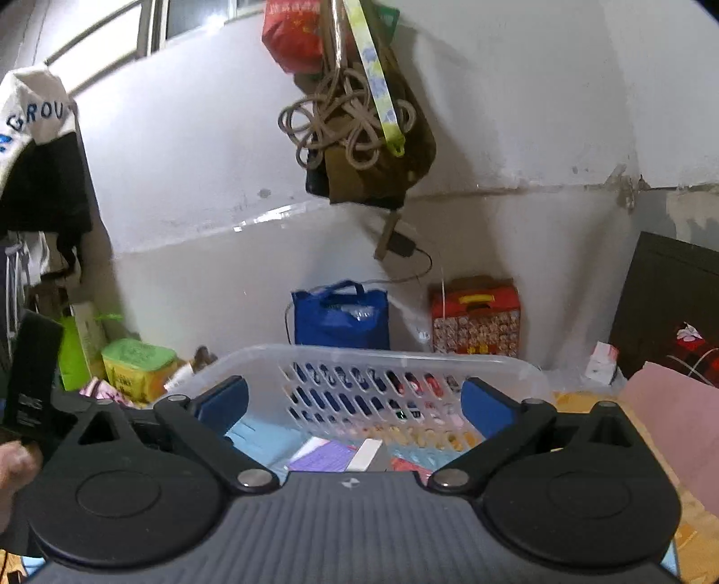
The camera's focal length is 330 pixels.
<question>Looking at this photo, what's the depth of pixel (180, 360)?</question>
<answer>40.4 inches</answer>
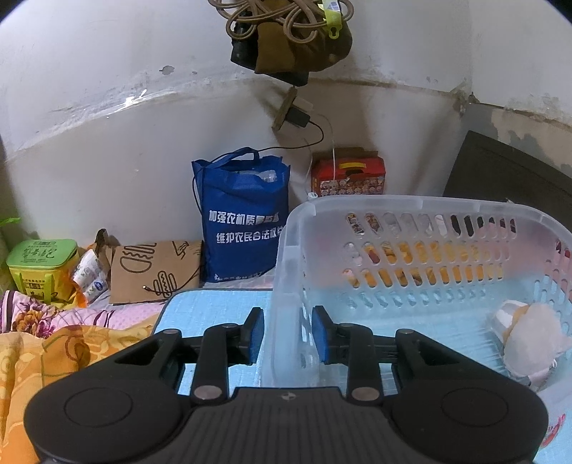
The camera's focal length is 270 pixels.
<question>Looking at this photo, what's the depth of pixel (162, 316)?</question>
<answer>10.8 inches</answer>
